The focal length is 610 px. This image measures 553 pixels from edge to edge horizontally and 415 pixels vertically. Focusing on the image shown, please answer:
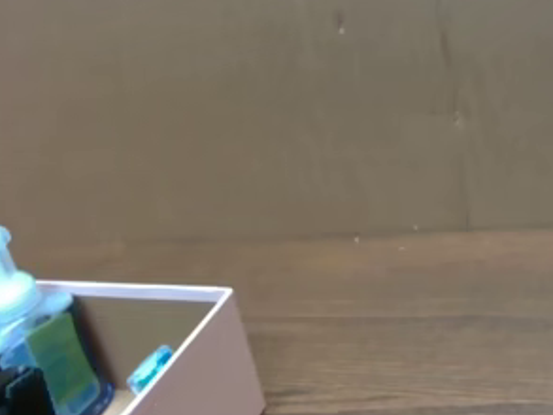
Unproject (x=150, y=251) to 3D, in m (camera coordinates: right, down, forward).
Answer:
(-0.155, 0.054, 0.786)

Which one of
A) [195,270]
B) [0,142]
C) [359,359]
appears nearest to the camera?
[359,359]

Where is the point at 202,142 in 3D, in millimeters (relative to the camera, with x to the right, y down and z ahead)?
(-83, -76, 719)

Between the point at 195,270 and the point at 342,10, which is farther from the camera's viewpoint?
the point at 195,270

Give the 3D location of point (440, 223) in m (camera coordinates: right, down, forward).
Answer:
(0.178, 0.017, 0.650)

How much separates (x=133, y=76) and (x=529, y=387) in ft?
1.735

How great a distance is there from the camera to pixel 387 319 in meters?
0.529

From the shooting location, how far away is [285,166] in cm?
69.1

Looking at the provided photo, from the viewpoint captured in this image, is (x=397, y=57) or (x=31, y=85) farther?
(x=31, y=85)

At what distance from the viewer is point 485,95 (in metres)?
0.569

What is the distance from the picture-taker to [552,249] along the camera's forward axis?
56.9 cm

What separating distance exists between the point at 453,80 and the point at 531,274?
0.646ft

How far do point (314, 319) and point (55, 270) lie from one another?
1.279ft

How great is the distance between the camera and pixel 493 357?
45.3 cm

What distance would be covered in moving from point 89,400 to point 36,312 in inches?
3.47

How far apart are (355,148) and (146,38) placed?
26.2 cm

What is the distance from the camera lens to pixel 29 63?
2.494 ft

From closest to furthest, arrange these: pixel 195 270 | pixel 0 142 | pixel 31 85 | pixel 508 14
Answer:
pixel 508 14
pixel 195 270
pixel 31 85
pixel 0 142

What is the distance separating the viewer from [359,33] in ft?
1.937

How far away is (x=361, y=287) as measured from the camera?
0.589 metres

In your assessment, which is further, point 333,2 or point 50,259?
point 50,259

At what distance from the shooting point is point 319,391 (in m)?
0.466

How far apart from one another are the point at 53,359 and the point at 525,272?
0.401 m
